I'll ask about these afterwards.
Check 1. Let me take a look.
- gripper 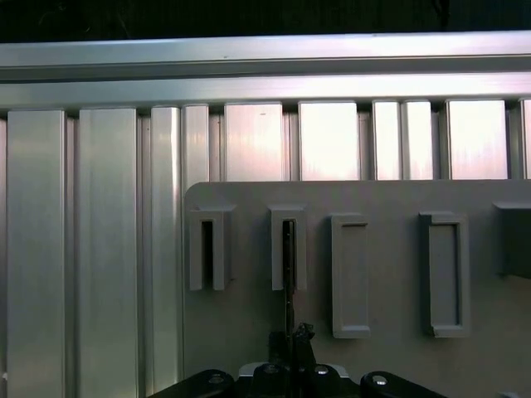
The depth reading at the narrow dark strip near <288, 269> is 14.7 cm.
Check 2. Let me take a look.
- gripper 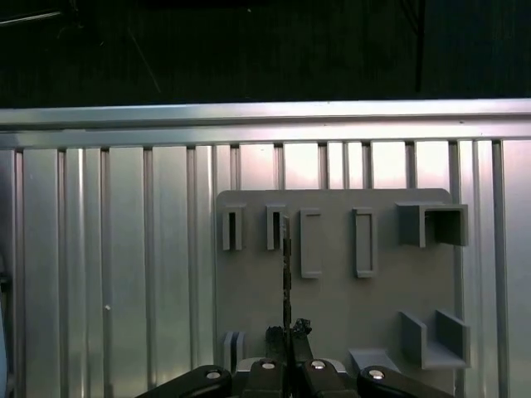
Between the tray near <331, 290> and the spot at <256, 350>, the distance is 8.6 cm.
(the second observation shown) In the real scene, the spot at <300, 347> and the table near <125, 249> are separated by 21.3 cm, point to point.
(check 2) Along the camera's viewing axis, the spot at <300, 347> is 13.6 cm out.
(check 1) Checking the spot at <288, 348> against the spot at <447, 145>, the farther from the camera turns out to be the spot at <447, 145>.
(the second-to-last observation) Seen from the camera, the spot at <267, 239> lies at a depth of 16.6 cm.
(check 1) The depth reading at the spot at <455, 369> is 16.4 cm.
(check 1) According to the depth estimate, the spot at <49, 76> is 17.9 cm from the camera.
